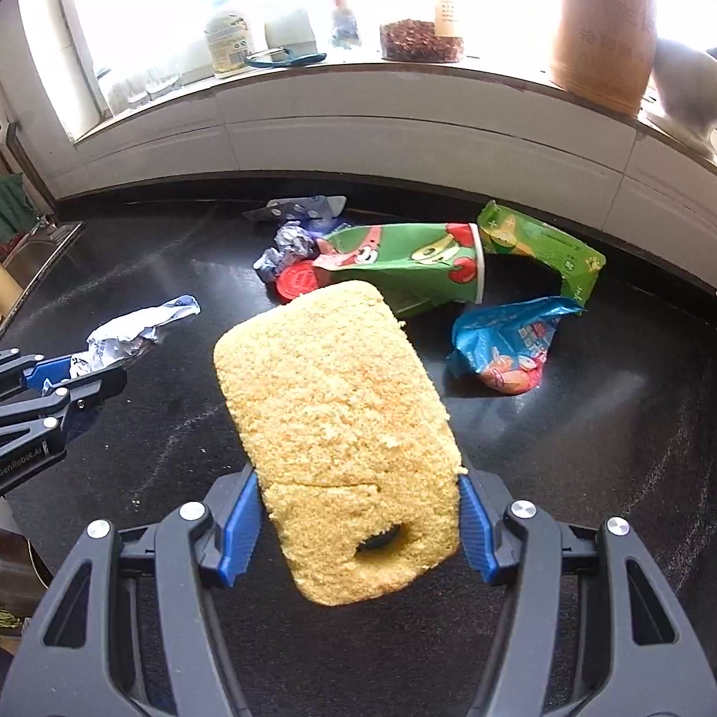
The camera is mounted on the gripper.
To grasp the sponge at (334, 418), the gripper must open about 6.1 centimeters.
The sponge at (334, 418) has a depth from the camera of 9.8 centimeters.
